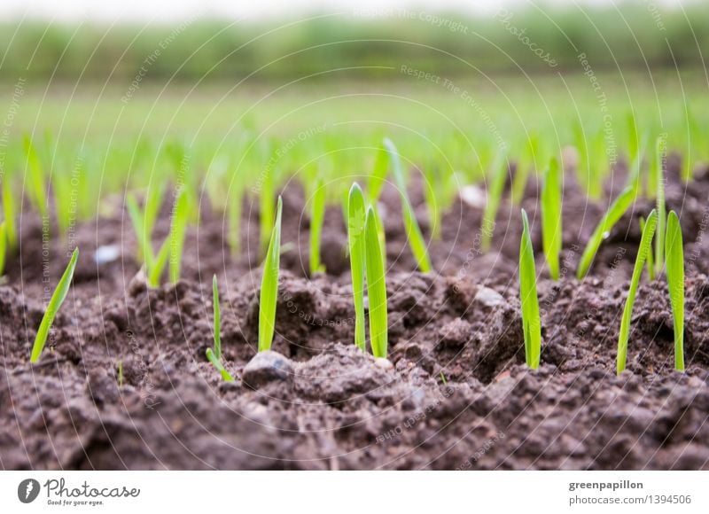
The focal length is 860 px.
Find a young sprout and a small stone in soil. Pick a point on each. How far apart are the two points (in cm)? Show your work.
Young sprout: pixel (356, 259), depth ≈ 33.1 cm
Small stone in soil: pixel (267, 369), depth ≈ 31.5 cm
Gap across the image ≈ 5.2 cm
Depth gap = 33.1 - 31.5 = 1.6 cm
Distance = sqrt(gap across the image^2 + depth gap^2) = sqrt(5.2^2 + 1.6^2) = 5.4 cm
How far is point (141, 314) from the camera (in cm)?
38.6
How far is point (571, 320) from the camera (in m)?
0.355
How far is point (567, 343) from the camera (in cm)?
34.1
